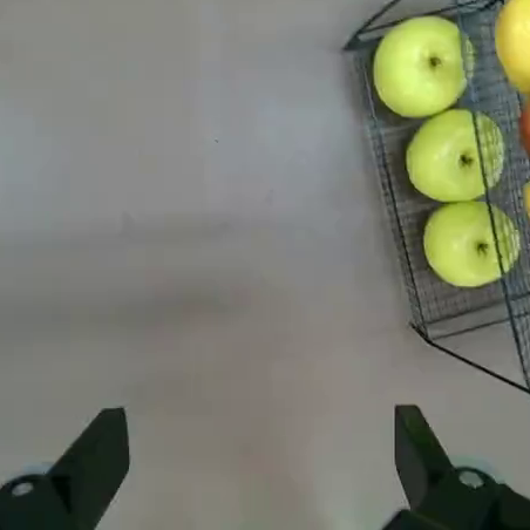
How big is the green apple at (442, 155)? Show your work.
Real span: about 10.9 cm
Edges: (407, 155), (503, 155)
Span in pixels = 503 - 407 = 96 px
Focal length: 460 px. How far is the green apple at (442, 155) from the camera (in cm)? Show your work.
Depth = focal length * real span / span in pixels = 460 * 10.9 / 96 = 52.2 cm
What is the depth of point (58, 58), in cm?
56.5
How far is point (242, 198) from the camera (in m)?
0.608
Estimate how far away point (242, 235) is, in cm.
61.6
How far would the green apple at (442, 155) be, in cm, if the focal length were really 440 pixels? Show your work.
Depth = focal length * real span / span in pixels = 440 * 10.9 / 96 = 50.0 cm
